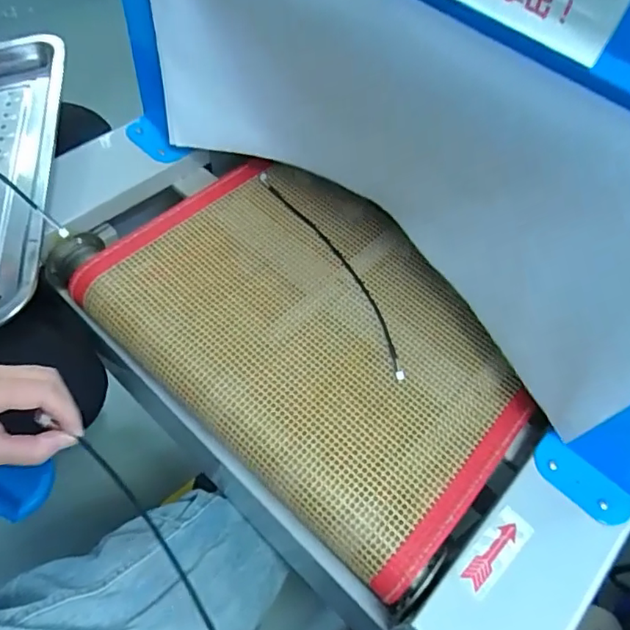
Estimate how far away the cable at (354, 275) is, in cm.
54.3
